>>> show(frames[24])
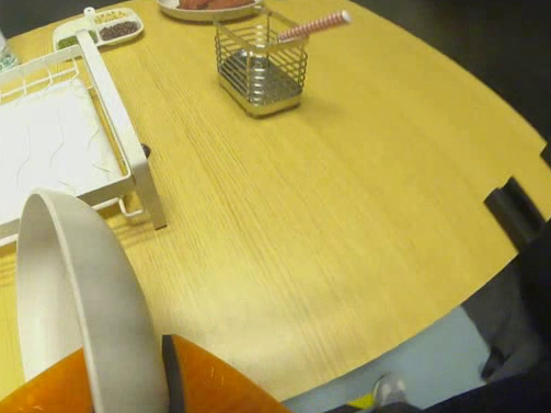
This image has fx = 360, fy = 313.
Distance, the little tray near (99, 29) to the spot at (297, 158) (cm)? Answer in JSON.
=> {"result_cm": 42.1}
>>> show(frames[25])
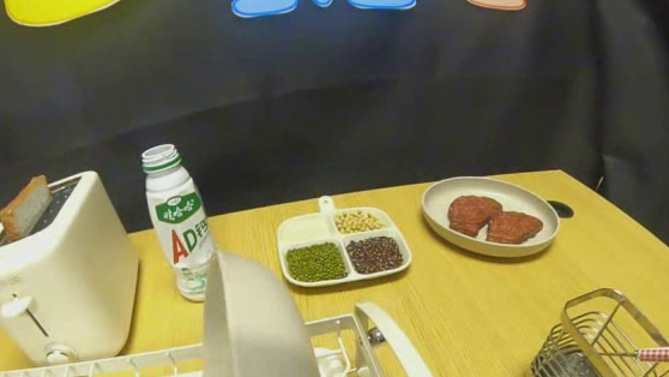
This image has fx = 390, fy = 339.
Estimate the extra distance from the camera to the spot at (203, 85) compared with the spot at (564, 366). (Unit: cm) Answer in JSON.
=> {"result_cm": 39.4}
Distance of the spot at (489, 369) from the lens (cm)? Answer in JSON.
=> {"result_cm": 28.8}
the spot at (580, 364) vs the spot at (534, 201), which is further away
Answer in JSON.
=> {"result": "spot at (534, 201)"}
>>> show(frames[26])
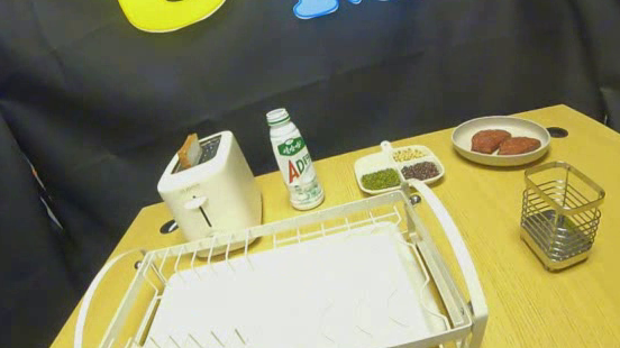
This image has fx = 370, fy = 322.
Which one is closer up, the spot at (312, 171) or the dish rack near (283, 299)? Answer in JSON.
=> {"result": "dish rack near (283, 299)"}
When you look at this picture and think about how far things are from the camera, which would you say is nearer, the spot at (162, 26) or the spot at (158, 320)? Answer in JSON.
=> {"result": "spot at (158, 320)"}
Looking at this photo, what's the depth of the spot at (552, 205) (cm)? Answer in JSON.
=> {"result_cm": 32.4}
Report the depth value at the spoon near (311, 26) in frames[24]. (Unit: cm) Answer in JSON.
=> {"result_cm": 28.3}
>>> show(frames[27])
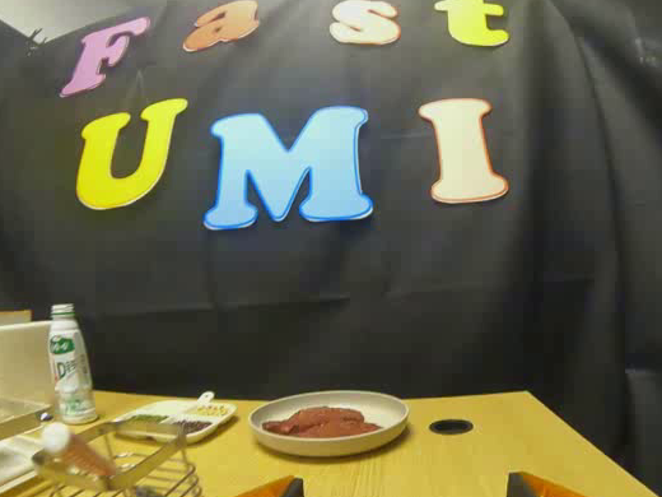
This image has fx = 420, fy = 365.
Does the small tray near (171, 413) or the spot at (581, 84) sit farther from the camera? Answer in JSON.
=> {"result": "spot at (581, 84)"}
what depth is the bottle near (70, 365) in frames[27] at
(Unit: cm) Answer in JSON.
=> {"result_cm": 51.7}
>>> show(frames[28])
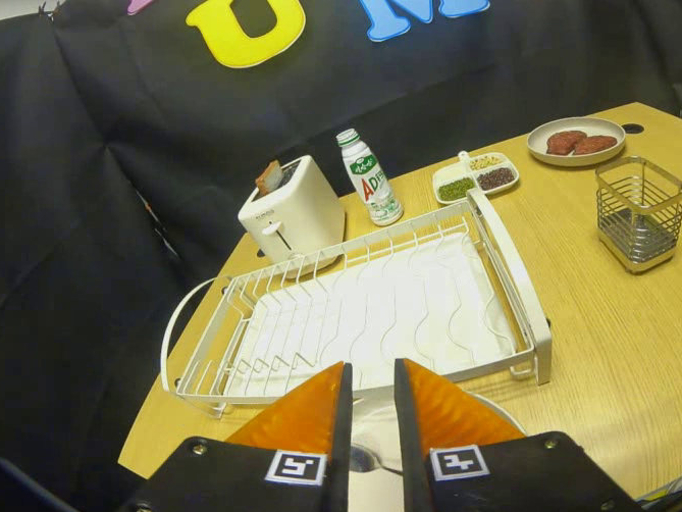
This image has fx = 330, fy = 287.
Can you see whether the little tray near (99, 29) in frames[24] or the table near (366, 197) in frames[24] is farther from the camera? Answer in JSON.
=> {"result": "little tray"}
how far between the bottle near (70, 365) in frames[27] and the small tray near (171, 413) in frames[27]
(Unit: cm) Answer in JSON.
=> {"result_cm": 18.1}
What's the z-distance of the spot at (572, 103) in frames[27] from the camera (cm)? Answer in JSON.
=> {"result_cm": 83.2}
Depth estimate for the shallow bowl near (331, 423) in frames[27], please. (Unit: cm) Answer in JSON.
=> {"result_cm": 44.0}
